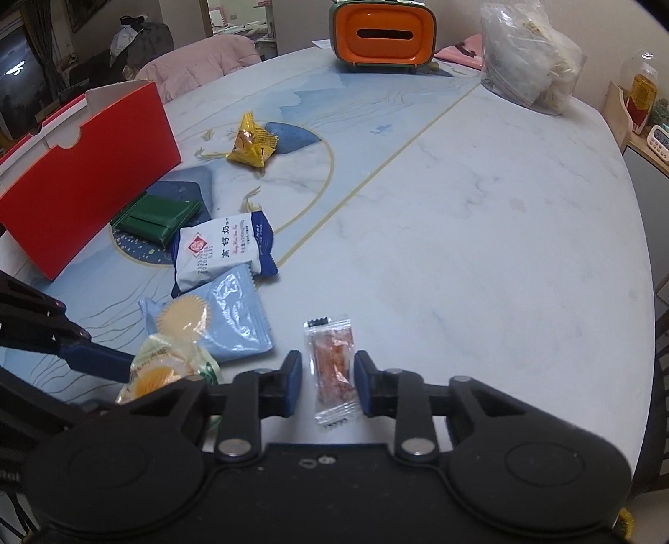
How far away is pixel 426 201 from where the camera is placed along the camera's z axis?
24.5cm

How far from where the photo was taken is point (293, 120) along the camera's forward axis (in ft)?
1.15

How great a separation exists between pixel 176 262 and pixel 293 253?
8.4cm

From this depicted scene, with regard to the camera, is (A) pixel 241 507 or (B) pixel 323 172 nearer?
(A) pixel 241 507

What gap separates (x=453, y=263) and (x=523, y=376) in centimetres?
9.1

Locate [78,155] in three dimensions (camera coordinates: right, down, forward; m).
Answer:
(-0.230, -0.119, 0.197)

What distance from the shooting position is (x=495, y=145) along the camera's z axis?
0.30 m

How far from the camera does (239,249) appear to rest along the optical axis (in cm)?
20.2

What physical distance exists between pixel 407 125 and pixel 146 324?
0.34 meters

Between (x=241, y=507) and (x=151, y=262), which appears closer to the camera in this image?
(x=241, y=507)

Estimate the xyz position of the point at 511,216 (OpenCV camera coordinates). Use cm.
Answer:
(15.8, -6.0, 23.2)

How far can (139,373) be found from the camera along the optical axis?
4.86 inches

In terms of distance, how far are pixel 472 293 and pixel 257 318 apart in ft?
0.45

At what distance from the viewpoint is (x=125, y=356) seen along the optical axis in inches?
5.19

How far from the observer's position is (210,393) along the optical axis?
0.09 meters

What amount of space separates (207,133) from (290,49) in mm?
1025

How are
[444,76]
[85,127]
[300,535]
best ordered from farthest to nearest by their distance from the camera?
[444,76] → [85,127] → [300,535]

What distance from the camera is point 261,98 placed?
411 millimetres

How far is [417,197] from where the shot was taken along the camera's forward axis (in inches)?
9.75

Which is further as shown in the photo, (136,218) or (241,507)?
(136,218)

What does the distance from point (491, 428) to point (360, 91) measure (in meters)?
0.48

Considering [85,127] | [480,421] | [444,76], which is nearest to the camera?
[480,421]

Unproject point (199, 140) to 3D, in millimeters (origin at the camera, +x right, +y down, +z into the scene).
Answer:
(-163, -183, 340)
